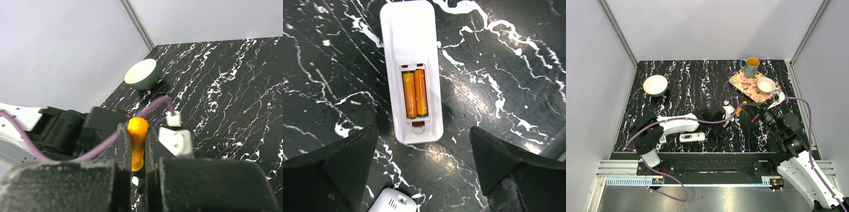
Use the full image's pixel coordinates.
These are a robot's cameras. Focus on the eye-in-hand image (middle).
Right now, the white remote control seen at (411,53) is 69 mm from the gripper tips.
